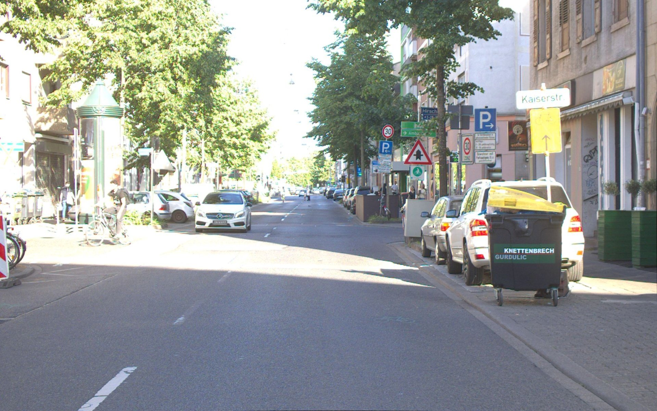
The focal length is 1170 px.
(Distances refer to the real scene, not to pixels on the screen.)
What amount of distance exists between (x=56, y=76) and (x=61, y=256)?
95.5ft

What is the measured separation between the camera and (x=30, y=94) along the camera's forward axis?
50258mm

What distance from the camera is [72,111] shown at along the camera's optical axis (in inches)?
2085

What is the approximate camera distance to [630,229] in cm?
2321

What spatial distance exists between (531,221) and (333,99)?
63.3 meters

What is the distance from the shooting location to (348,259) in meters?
26.3

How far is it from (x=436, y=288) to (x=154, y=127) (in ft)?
123

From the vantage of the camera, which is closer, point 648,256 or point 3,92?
point 648,256

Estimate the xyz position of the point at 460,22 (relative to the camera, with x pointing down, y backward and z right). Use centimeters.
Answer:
(-421, -2779, 318)

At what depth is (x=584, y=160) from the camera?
98.9 ft

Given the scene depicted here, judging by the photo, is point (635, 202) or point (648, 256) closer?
point (648, 256)

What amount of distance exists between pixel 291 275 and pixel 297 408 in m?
12.9

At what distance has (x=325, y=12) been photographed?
29329mm

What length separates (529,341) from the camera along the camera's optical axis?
12.3 metres

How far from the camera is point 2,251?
21479mm

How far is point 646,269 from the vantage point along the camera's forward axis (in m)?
21.2

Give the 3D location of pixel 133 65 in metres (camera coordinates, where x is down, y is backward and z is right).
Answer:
(-5.15, -44.75, -7.37)

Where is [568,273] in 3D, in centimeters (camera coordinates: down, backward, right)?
(100, -1642, 340)

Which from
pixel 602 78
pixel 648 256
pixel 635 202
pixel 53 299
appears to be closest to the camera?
pixel 53 299

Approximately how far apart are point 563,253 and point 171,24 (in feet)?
104

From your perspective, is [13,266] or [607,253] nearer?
[13,266]

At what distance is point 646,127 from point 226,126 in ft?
157

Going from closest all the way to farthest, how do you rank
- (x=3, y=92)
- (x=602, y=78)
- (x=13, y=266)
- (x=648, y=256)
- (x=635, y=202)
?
1. (x=13, y=266)
2. (x=648, y=256)
3. (x=635, y=202)
4. (x=602, y=78)
5. (x=3, y=92)
